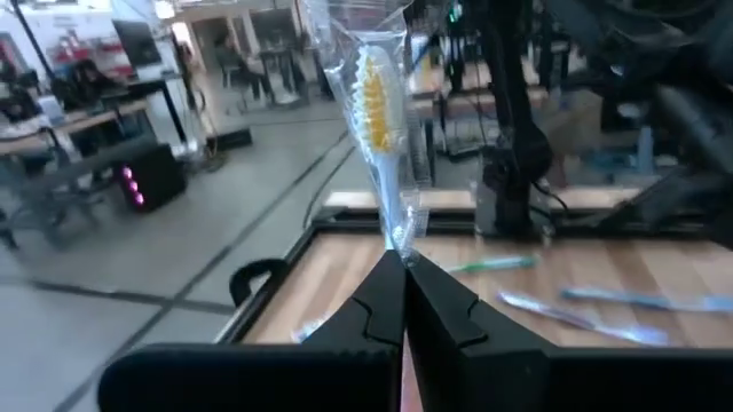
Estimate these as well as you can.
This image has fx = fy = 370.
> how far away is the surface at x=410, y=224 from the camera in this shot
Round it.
4in.
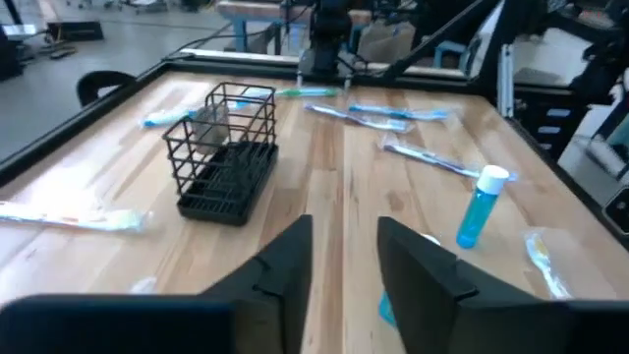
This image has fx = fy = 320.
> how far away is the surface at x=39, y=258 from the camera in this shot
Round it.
12in.
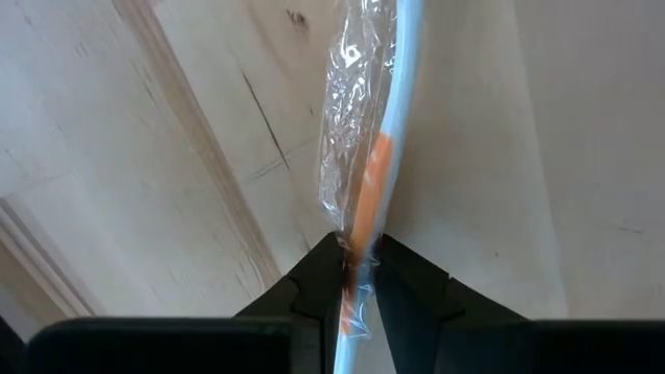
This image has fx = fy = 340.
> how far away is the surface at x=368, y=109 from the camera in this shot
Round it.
3in.
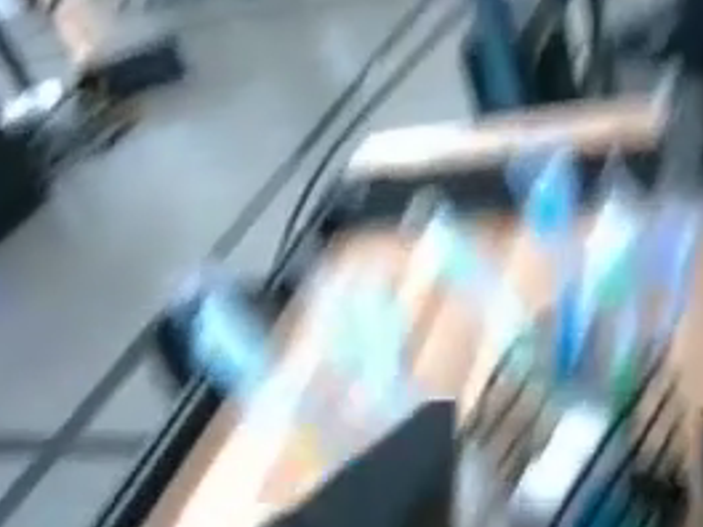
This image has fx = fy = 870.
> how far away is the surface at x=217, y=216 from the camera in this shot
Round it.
118in.
